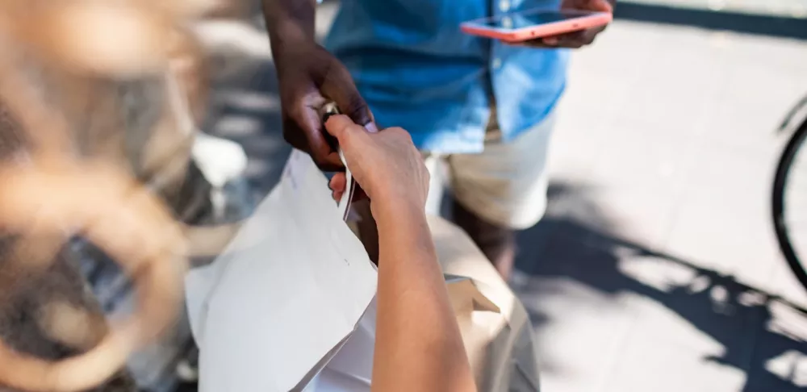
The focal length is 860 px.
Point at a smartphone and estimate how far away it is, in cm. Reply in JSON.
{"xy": [534, 23], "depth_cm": 85.9}
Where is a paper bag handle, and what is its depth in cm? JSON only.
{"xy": [348, 175], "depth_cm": 65.8}
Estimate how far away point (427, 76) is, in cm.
86.7
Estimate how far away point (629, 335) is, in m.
1.296
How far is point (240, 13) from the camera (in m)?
1.166
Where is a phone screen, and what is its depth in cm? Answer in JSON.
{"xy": [528, 18], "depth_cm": 86.9}
